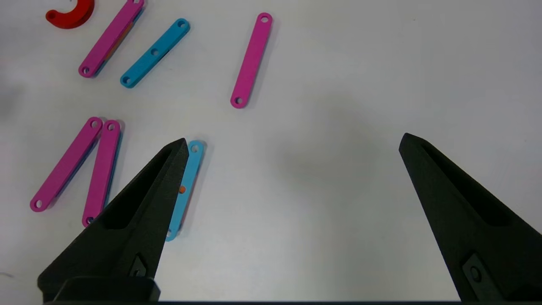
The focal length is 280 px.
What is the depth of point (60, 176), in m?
0.327
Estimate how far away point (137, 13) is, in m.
0.363
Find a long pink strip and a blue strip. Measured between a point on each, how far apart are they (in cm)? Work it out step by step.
Long pink strip: pixel (100, 179), depth ≈ 32.5 cm
Blue strip: pixel (179, 29), depth ≈ 35.5 cm
Offset across the image ≈ 20.9 cm
Depth offset = 35.5 - 32.5 = 3.0 cm
Straight-line distance = √(offset across the image² + depth offset²) = √(20.9² + 3.0²) = 21.1 cm
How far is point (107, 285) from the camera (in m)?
0.062
